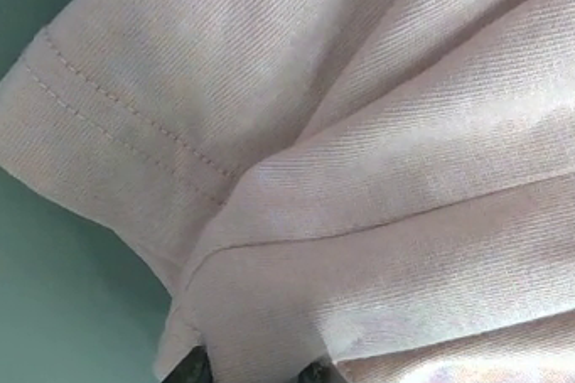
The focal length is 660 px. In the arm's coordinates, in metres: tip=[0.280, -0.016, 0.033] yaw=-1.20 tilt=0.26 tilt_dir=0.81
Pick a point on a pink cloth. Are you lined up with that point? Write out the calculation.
Pink cloth: pixel (435, 132)
Where the gripper would land: (255, 362)
Gap right in the image ≈ 0.032 m
Gap up in the image ≈ 0.055 m
Image right, in the arm's axes = (cos(yaw), sin(yaw)) = (cos(-1.20), sin(-1.20)) = (0.362, -0.932)
Image up, in the arm's axes = (-sin(yaw), cos(yaw)) = (0.932, 0.362)
Move = gap right * image right + gap up * image up = 0.032 * (0.362, -0.932) + 0.055 * (0.932, 0.362) = (0.063, -0.010) m
Target = tip + move = (0.280, -0.016) + (0.063, -0.010) = (0.343, -0.026) m
Length of the move = sqrt(0.063^2 + (-0.010)^2) = 0.064 m
Lined up (within 0.02 m)? 0.064 >= 0.02, so no
